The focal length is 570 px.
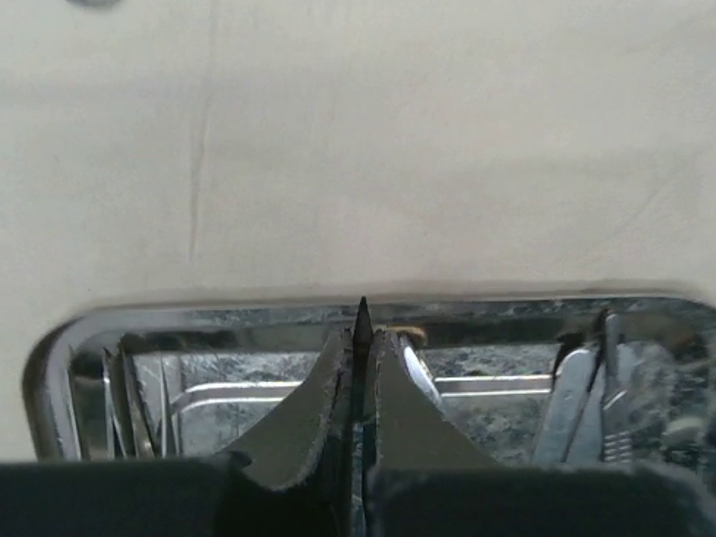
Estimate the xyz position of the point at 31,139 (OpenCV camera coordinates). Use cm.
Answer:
(-10.2, -4.1, 18.4)

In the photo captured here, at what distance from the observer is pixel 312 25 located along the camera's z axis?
0.166m

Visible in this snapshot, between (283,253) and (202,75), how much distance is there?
0.060 meters

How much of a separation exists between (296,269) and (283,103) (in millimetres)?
53

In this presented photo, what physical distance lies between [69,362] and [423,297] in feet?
0.410

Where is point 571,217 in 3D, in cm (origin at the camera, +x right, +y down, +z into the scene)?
(6.8, -1.6, 17.7)

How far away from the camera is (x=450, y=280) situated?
187 mm

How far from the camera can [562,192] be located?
0.174 meters

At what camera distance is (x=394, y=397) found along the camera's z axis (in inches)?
3.87

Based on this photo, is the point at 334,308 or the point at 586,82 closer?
the point at 586,82

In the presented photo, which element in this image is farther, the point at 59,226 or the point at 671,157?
the point at 59,226

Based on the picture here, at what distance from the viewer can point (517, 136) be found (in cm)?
17.0

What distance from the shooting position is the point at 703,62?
0.159m

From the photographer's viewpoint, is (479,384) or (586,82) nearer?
(586,82)

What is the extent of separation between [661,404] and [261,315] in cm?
14.2

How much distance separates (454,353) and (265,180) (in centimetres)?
8.5

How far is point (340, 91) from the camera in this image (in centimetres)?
17.1

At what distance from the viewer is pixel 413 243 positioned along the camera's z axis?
0.184 metres

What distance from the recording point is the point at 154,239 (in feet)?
0.625

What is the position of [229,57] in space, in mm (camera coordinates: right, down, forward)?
(-38, -63, 171)

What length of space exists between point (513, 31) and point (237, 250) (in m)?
0.109
